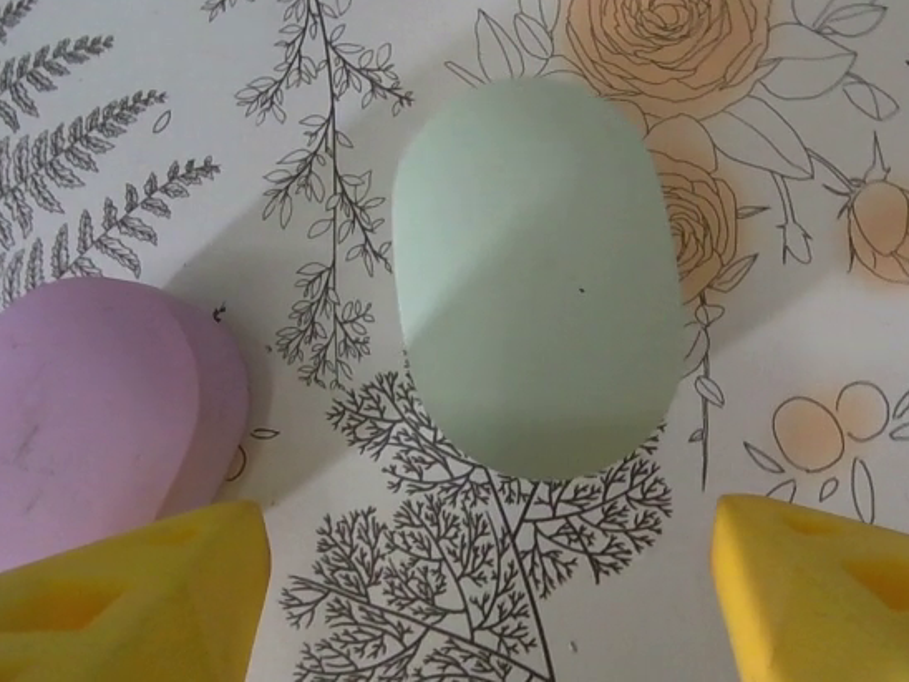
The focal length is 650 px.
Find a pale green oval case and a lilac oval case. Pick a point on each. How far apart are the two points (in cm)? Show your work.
Pale green oval case: pixel (536, 276), depth ≈ 8.9 cm
Lilac oval case: pixel (82, 423), depth ≈ 9.4 cm
Offset in the image plane ≈ 6.9 cm
Depth offset = 9.4 - 8.9 = 0.5 cm
Straight-line distance = √(offset in the image plane² + depth offset²) = √(6.9² + 0.5²) = 6.9 cm
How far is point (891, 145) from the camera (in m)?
0.117
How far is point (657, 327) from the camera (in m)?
0.088
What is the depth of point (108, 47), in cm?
13.3
